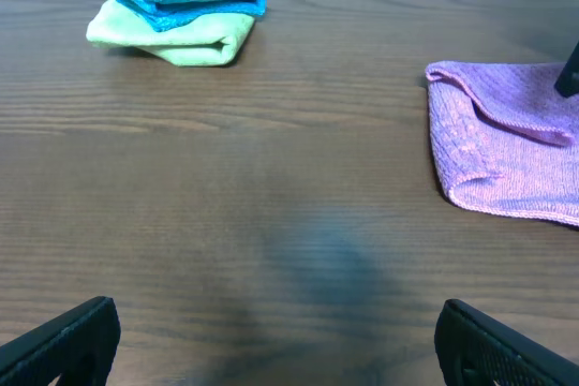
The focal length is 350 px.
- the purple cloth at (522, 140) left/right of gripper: right
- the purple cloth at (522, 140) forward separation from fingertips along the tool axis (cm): 21.0
